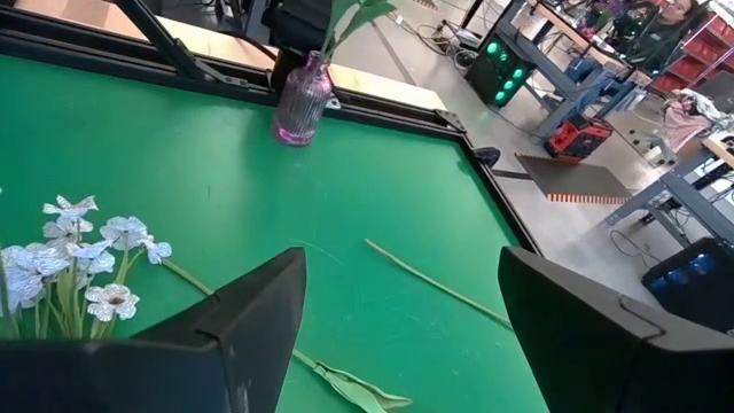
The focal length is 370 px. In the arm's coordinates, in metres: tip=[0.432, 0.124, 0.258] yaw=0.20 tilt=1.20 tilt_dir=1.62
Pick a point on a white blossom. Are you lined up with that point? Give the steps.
White blossom: at (112, 299)
Spot straight below the gripper: below the picture
Offset right in the picture ~ -0.129 m
Offset up in the picture ~ 0.084 m
Picture right, in the arm's axes = (cos(yaw), sin(yaw)) = (cos(0.20), sin(0.20)) = (0.980, 0.199)
Picture up, in the arm's axes = (-sin(yaw), cos(yaw)) = (-0.199, 0.980)
Move = offset right * picture right + offset up * picture up = -0.129 * (0.980, 0.199) + 0.084 * (-0.199, 0.980) = (-0.143, 0.057) m
Target = tip + move = (0.432, 0.124) + (-0.143, 0.057) = (0.289, 0.181) m
Distance to move = sqrt((-0.143)**2 + 0.057**2) = 0.154 m
Lined up (within 0.02 m)? 0.154 >= 0.02, so no
